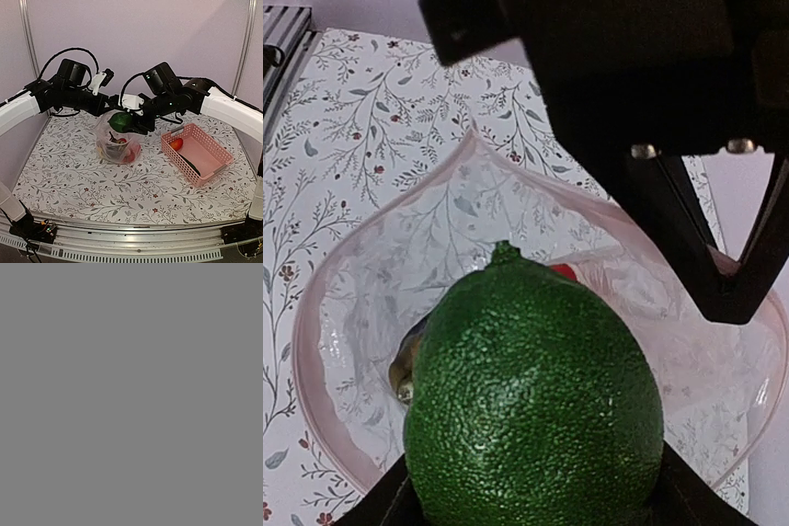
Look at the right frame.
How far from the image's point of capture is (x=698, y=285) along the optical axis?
3.91 inches

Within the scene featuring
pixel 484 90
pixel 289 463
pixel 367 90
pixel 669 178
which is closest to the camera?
pixel 669 178

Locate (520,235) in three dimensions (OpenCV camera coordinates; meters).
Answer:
(-0.007, -0.033, 0.442)

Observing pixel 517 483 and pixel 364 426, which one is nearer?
pixel 517 483

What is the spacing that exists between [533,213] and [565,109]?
388 millimetres

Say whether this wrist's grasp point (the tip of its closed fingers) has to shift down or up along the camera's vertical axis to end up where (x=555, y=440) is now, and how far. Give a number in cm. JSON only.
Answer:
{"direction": "up", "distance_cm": 1.9}

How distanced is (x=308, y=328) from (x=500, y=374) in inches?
12.77

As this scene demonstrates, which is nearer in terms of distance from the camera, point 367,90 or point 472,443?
point 472,443

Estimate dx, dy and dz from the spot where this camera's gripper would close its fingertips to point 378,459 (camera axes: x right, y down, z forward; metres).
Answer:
(-0.142, 0.132, 0.205)

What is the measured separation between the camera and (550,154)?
507 mm

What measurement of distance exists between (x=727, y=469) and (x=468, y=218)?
1.673 ft

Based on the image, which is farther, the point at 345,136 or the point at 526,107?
the point at 526,107

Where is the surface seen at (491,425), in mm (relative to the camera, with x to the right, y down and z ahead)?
(-6, 30, 64)

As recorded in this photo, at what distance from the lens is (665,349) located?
1.533 ft

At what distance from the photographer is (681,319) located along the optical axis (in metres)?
0.495

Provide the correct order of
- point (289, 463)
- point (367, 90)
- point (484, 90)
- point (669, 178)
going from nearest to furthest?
point (669, 178) → point (289, 463) → point (367, 90) → point (484, 90)

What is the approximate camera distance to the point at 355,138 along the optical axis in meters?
0.401

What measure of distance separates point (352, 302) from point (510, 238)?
0.633 ft

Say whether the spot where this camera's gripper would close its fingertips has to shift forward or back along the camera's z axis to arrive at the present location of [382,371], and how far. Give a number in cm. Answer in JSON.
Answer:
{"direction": "forward", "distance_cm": 23.7}

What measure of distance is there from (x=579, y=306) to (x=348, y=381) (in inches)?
12.38

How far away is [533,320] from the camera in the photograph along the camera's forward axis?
0.072 metres

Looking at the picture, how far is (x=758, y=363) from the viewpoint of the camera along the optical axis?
50.1 cm

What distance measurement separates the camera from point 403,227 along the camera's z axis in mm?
389

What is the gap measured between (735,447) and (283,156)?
73.1cm

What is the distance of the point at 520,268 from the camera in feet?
0.276

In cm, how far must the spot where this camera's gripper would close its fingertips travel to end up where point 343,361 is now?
29.0

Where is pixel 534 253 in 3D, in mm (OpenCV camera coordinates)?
(10, -11, 441)
